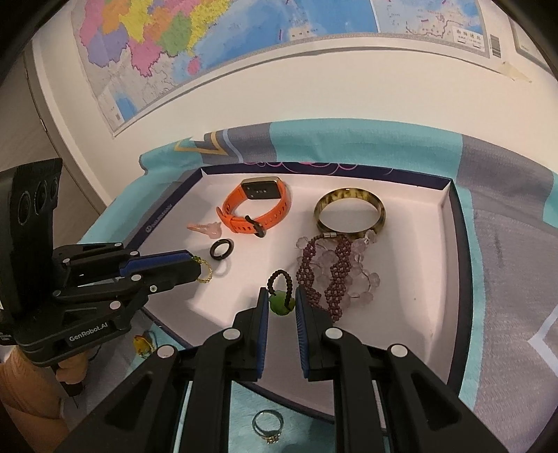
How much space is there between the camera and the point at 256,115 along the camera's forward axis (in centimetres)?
28.1

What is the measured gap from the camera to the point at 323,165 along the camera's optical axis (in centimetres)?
19.2

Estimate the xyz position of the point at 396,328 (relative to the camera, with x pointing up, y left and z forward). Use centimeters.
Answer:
(-5.4, -7.1, 11.0)

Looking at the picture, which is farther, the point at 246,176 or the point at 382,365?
the point at 246,176

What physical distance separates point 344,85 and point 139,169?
67.4 centimetres

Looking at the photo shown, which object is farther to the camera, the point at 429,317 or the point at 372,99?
the point at 372,99

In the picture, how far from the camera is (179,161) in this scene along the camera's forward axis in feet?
1.32

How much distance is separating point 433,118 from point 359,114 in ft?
0.31

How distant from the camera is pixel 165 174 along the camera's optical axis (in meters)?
0.40

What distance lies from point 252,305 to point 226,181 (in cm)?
17.4

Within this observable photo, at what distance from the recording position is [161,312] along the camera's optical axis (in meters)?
0.16

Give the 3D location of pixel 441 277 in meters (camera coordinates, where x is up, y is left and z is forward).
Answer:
(-0.026, -0.114, 0.119)

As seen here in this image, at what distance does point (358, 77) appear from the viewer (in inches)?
7.13

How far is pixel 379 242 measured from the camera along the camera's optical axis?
0.499 feet

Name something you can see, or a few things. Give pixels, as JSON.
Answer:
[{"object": "counter", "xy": [506, 244]}, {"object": "silver ring", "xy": [268, 427]}, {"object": "purple beaded bracelet", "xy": [336, 274]}]

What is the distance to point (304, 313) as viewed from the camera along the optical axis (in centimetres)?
9.4

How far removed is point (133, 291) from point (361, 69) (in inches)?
11.65

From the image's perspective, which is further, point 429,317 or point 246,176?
point 246,176
